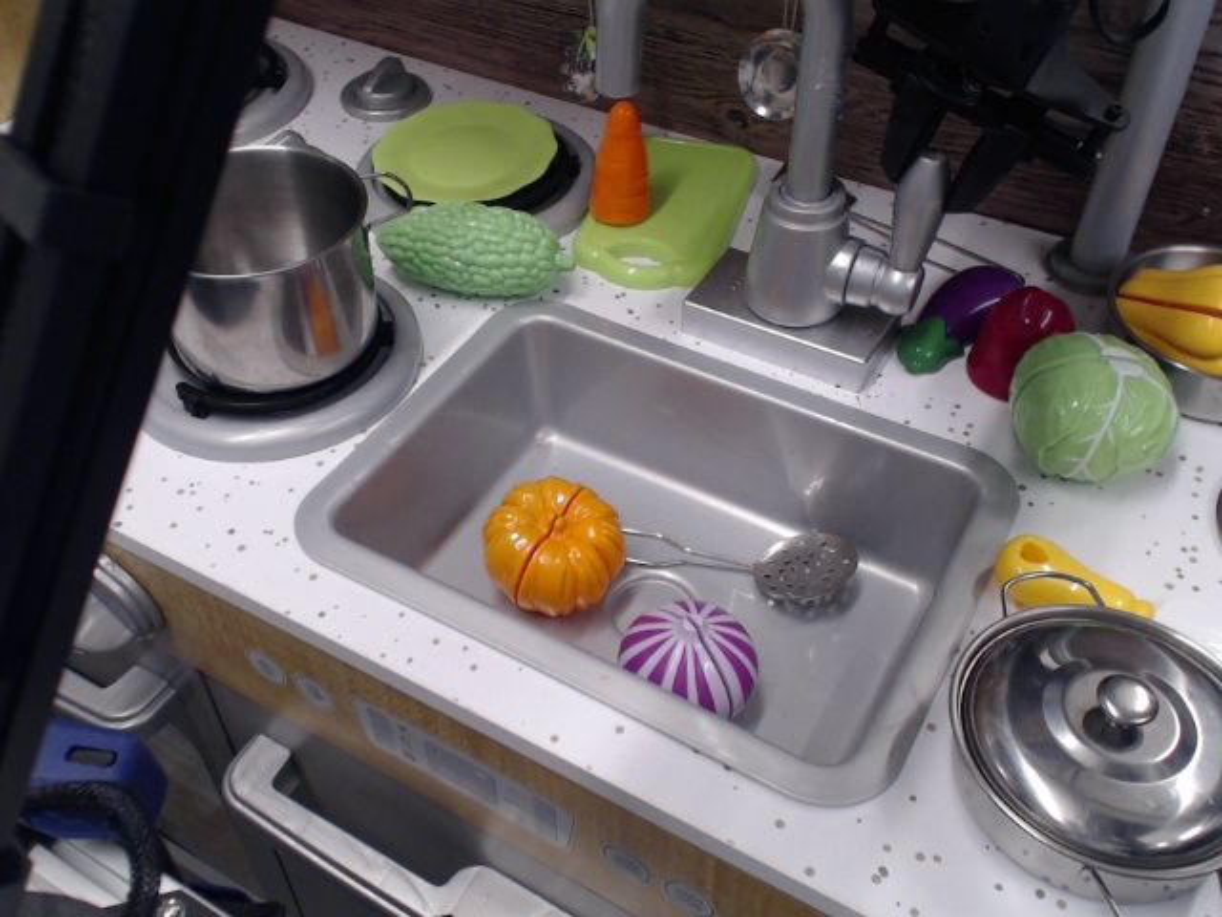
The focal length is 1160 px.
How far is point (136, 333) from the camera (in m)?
0.16
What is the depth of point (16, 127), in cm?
15.4
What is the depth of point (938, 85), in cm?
44.0
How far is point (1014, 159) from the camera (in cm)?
43.6
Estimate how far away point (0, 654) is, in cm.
17.3
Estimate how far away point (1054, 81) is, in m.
0.42
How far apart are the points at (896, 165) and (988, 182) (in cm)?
3.8
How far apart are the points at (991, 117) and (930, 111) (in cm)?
2.3
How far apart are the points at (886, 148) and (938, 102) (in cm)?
3.1
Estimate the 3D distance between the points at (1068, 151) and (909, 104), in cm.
6.1
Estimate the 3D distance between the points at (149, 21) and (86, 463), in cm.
6.3
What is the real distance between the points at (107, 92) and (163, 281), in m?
0.03
